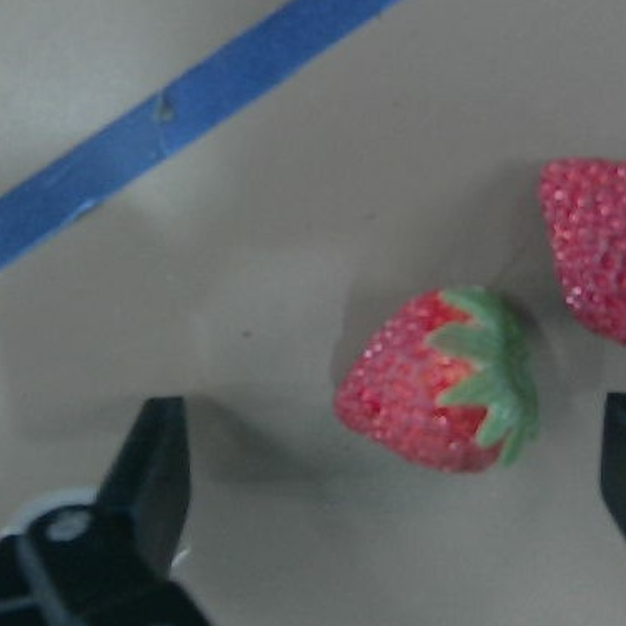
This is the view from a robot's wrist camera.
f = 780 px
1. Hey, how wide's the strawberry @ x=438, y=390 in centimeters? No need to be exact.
3 cm
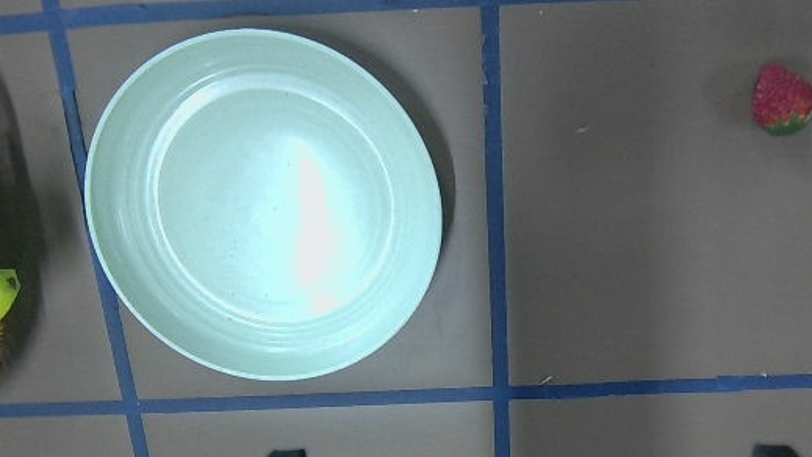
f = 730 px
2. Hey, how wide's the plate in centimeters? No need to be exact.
20 cm
